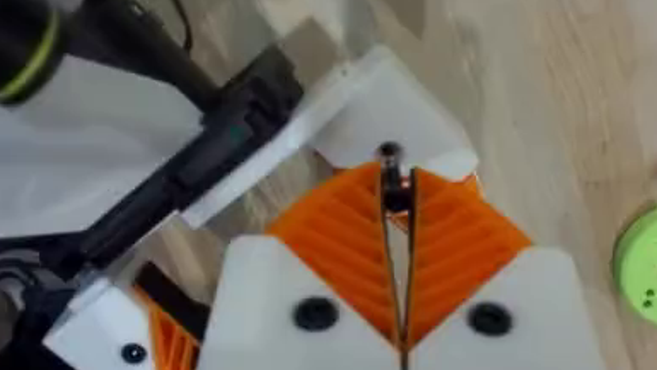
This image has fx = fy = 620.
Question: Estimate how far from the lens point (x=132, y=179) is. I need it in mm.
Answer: 204 millimeters.

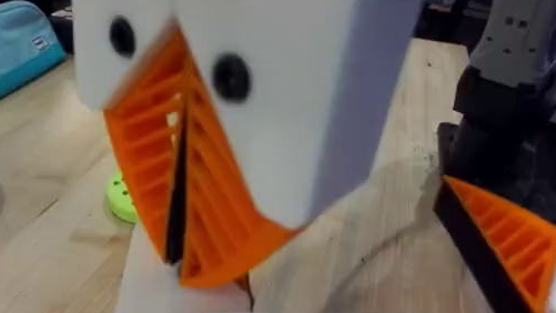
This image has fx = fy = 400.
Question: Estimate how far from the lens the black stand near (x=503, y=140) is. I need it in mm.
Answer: 447 millimeters.

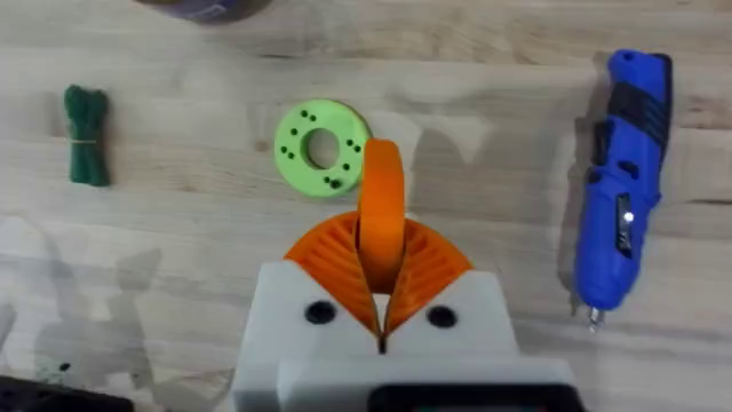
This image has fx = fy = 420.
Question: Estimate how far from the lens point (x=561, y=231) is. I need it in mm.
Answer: 372 millimeters.

